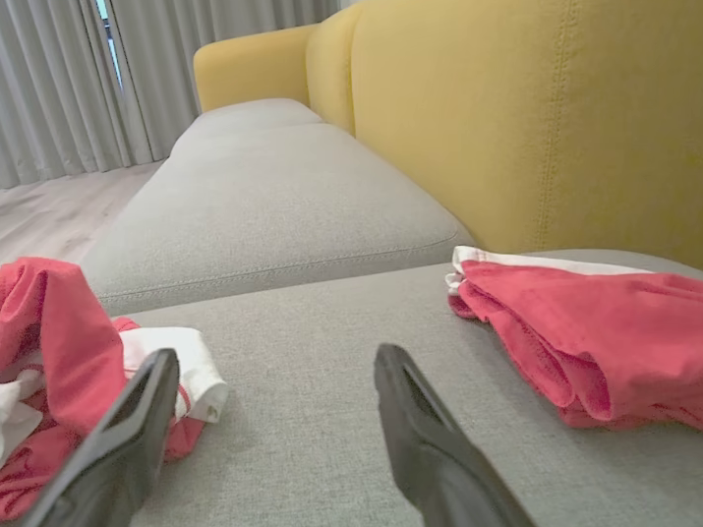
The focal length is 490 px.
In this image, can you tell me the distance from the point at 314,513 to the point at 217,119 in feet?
6.588

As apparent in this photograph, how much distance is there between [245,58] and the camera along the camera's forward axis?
258.1 centimetres

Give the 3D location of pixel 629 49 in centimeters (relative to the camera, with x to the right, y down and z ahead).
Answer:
(25.8, -19.9, 52.1)

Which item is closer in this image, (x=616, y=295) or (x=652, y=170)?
(x=616, y=295)

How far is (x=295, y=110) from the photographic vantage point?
1977mm

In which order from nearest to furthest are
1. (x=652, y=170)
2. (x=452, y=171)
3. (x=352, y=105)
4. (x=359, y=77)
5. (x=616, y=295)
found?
(x=616, y=295) → (x=652, y=170) → (x=452, y=171) → (x=359, y=77) → (x=352, y=105)

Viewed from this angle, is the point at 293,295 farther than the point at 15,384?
Yes

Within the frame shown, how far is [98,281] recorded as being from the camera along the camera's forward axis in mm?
577

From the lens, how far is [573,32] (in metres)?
0.526

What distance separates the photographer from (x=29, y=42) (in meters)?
3.065

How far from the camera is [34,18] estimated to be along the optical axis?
9.908 ft

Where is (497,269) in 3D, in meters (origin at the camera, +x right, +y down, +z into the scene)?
(0.089, 0.005, 0.318)

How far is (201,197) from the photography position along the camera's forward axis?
787 mm

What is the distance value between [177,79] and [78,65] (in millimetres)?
663

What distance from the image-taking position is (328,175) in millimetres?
854

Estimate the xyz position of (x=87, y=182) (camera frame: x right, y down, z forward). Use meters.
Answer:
(-1.719, -0.545, 3.029)

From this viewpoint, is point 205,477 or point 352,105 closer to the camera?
point 205,477

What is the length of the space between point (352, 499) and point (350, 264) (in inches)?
16.03

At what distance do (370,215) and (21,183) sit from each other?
366.0cm

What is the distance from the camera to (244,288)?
1.904 feet

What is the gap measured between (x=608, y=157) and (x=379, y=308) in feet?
1.096

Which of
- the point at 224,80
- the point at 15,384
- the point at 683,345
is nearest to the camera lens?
the point at 15,384

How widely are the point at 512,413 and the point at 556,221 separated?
1.266 feet
